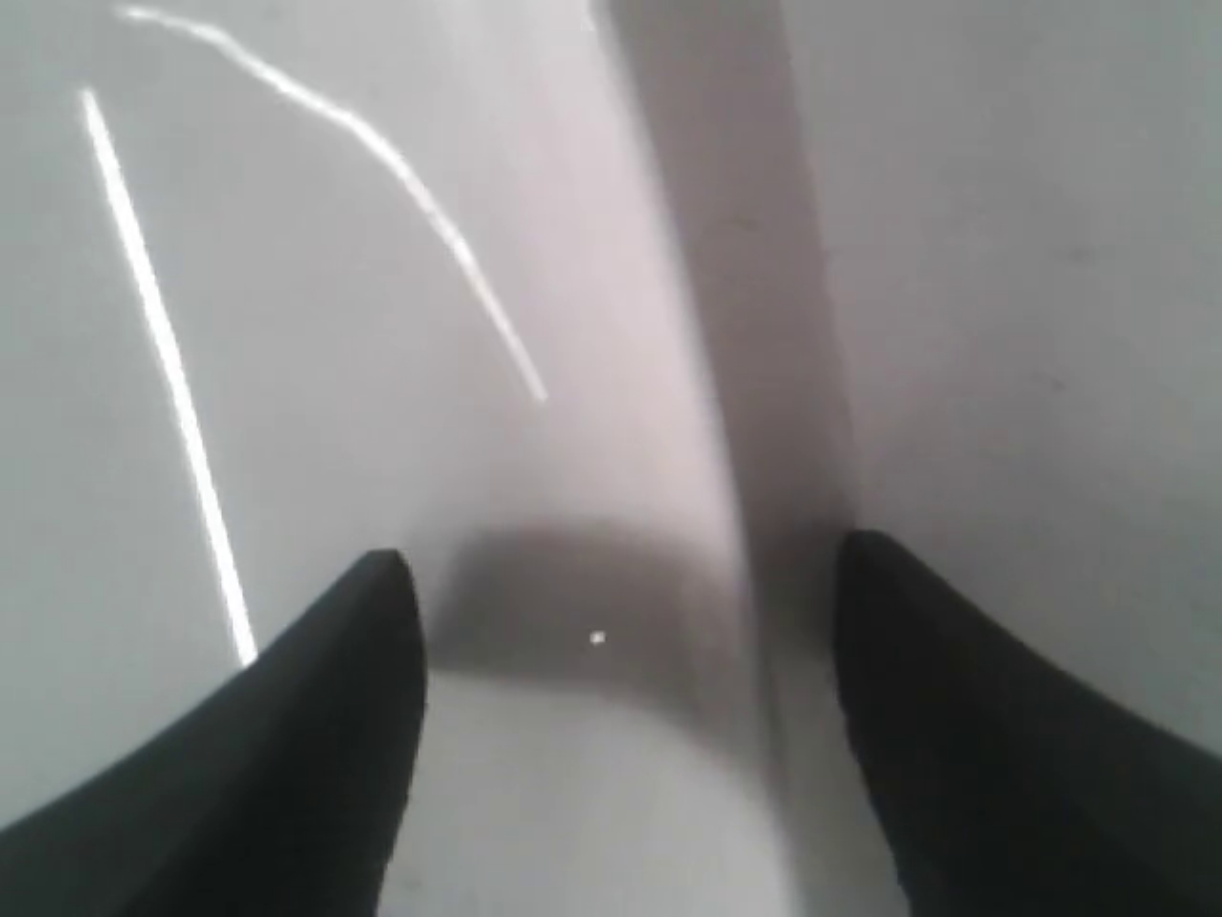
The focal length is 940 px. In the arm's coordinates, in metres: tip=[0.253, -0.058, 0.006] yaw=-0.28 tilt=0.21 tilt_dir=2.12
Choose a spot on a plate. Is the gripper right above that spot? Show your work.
Plate: at (287, 289)
Spot straight below the gripper: (604, 665)
Offset right in the picture ≈ -0.041 m
Offset up in the picture ≈ 0.045 m
Picture right, in the arm's axes = (cos(yaw), sin(yaw)) = (cos(-0.28), sin(-0.28)) = (0.961, -0.276)
Picture up, in the arm's axes = (-sin(yaw), cos(yaw)) = (0.276, 0.961)
Move = offset right × picture right + offset up × picture up = -0.041 × (0.961, -0.276) + 0.045 × (0.276, 0.961) = (-0.027, 0.055) m
New position = tip + move = (0.253, -0.058) + (-0.027, 0.055) = (0.226, -0.003) m
Distance to move = √((-0.027)² + 0.055²) = 0.061 m
Lined up (within 0.02 m)? 0.061 ≥ 0.02, so no
